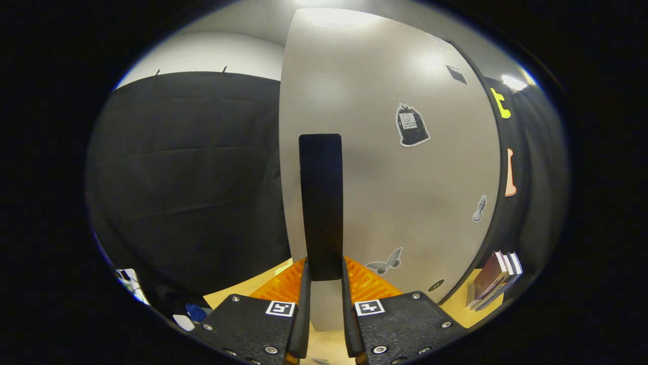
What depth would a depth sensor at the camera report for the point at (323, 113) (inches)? Roughly 6.5 inches.
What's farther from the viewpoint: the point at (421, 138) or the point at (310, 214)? The point at (421, 138).
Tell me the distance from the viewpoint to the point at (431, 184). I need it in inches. Roughly 6.9 inches.
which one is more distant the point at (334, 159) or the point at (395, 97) The point at (395, 97).
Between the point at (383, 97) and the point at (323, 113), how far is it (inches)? Roughly 3.2 inches.
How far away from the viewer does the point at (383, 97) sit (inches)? Roughly 6.5 inches.
